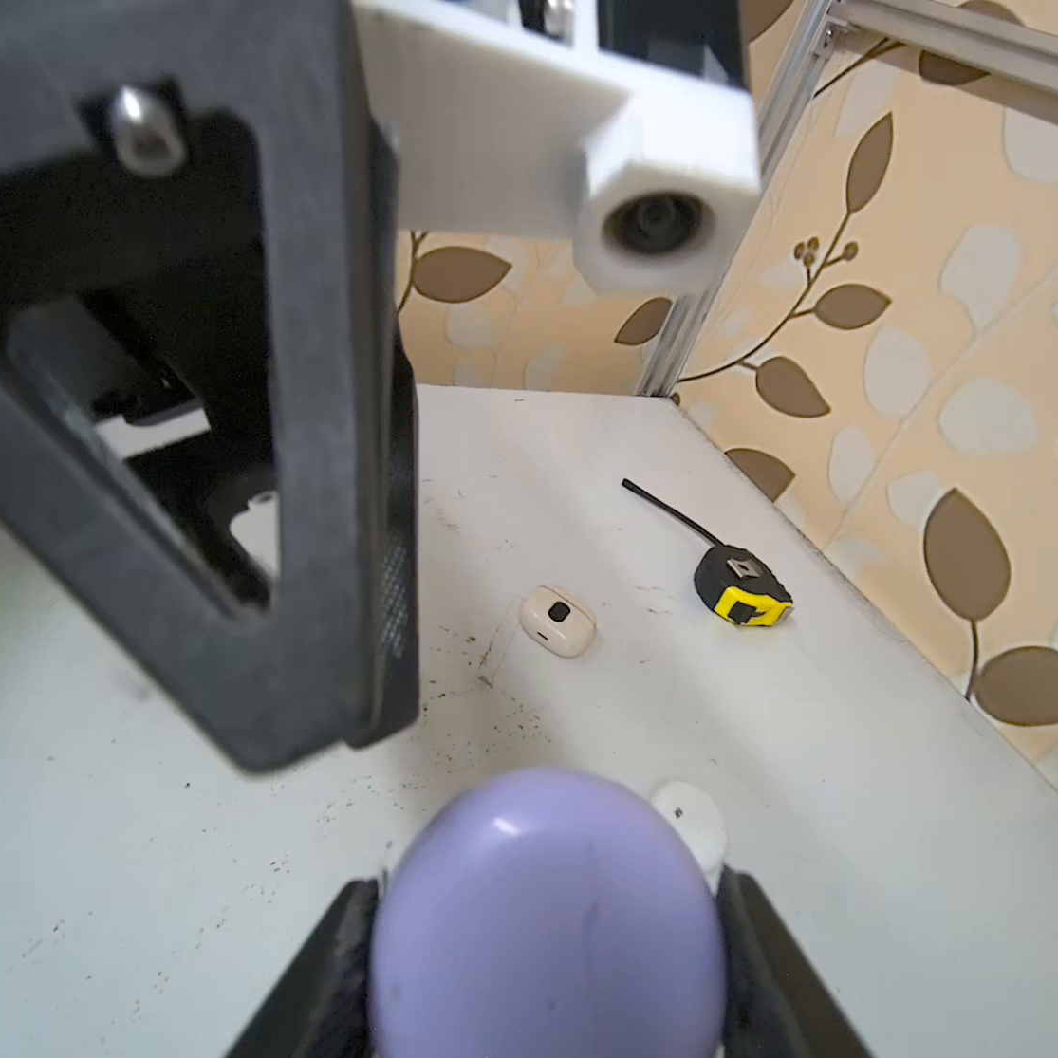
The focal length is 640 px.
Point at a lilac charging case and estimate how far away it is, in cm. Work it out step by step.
Position in the image: (548, 948)
Opposite edges: (370, 953), (726, 953)
Apparent size = 726 - 370 = 356 px
Physical size ≈ 4.7 cm
Distance = focal length · physical size / apparent size = 640 · 4.7 / 356 = 8.4 cm
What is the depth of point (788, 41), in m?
0.67
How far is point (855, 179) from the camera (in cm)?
66.3
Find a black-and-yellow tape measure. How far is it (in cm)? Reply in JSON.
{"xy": [745, 599], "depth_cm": 53.1}
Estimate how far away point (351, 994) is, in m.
0.08
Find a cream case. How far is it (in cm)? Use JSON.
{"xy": [557, 617], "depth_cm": 44.7}
